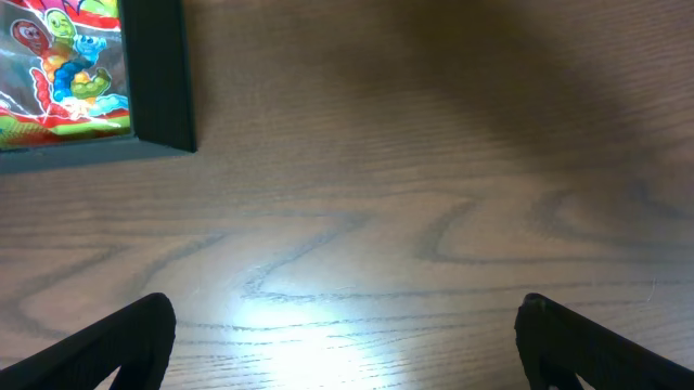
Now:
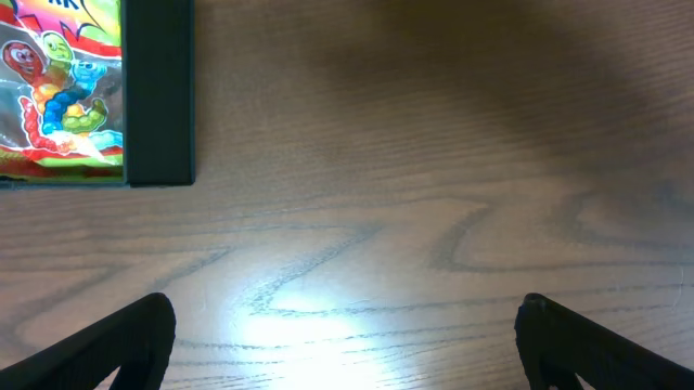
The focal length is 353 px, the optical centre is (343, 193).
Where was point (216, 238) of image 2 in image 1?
[212, 223]
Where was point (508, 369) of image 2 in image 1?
[486, 358]
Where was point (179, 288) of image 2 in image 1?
[176, 269]
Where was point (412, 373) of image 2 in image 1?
[394, 358]
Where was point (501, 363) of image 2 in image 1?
[480, 352]
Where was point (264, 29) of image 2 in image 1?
[264, 29]
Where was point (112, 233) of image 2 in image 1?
[114, 215]
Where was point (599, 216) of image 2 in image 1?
[576, 213]
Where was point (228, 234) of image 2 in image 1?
[224, 219]
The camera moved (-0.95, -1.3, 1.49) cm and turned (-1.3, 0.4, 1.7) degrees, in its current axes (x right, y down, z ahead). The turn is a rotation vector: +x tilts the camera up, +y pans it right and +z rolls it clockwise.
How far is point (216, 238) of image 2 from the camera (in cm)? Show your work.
In image 1: (212, 223)
Lens distortion: small
Corrected for the turn = (212, 223) rotated by (1.3, -0.4, -1.7) degrees = (210, 219)
Disparity in y = 219 − 238 = -19 px
Pixels from centre = 219 − 193 = 26 px
Depth = (focal length × move down − pixels from centre × move ahead) ÷ disparity = (353 × (-1.3) − 26 × 1.49) ÷ (-19) = (-458.9 − 38.74) ÷ (-19) = -497.64 ÷ (-19) = 26.2 cm
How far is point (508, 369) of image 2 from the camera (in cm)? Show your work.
In image 1: (486, 358)
Lens distortion: small
Corrected for the turn = (486, 358) rotated by (1.3, -0.4, -1.7) degrees = (486, 344)
Disparity in y = 344 − 369 = -25 px
Pixels from centre = 344 − 193 = 151 px
Depth = (focal length × move down − pixels from centre × move ahead) ÷ disparity = (353 × (-1.3) − 151 × 1.49) ÷ (-25) = (-458.9 − 224.99) ÷ (-25) = -683.89 ÷ (-25) = 27.4 cm
